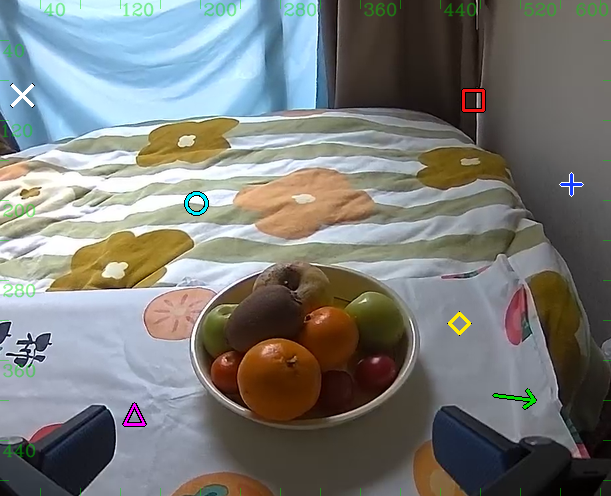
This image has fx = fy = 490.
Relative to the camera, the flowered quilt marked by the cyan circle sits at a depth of 106.1 centimeters.
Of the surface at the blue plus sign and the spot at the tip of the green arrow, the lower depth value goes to the spot at the tip of the green arrow.
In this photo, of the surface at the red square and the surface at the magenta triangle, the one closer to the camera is the surface at the magenta triangle.
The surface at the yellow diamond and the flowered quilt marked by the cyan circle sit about 71.9 centimeters from each other.
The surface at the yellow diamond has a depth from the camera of 48.2 centimeters.
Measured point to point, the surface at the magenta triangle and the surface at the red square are 147.4 centimeters apart.
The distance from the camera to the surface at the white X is 160.4 centimeters.
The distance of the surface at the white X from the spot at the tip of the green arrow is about 190.3 centimeters.
